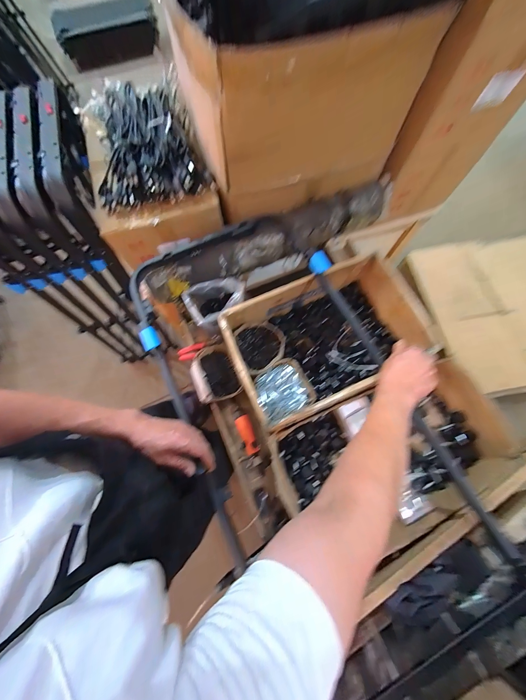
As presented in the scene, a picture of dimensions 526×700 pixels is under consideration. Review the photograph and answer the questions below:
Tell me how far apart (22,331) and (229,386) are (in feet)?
5.784

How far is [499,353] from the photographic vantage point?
1.375 m

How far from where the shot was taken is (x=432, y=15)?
463mm

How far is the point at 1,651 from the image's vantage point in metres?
0.142

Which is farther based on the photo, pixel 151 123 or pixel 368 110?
pixel 151 123

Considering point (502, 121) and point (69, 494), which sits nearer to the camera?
point (69, 494)

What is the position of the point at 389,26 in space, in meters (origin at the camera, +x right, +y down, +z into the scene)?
(0.246, -0.632, 0.460)

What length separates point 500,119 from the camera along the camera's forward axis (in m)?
0.689

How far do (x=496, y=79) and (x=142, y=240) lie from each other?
101.4cm

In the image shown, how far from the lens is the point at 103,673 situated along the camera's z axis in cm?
13.8

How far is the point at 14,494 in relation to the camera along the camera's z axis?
23.4 centimetres

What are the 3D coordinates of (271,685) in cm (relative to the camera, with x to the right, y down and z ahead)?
(0.5, 21.3, 14.9)

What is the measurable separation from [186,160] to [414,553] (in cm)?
111.7

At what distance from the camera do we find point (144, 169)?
2.078 ft

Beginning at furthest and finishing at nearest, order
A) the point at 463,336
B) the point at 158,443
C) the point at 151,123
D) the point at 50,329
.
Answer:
the point at 50,329 → the point at 463,336 → the point at 151,123 → the point at 158,443

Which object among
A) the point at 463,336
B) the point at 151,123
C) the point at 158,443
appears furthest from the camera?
the point at 463,336

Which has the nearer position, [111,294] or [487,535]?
[487,535]

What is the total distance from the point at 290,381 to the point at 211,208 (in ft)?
1.878

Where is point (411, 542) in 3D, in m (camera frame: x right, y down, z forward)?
(0.333, 0.434, 0.531)

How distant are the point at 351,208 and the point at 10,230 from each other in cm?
97.3

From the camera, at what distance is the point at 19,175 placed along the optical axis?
1.854 ft

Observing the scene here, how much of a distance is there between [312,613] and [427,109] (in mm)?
1014

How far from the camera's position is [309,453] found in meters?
0.699
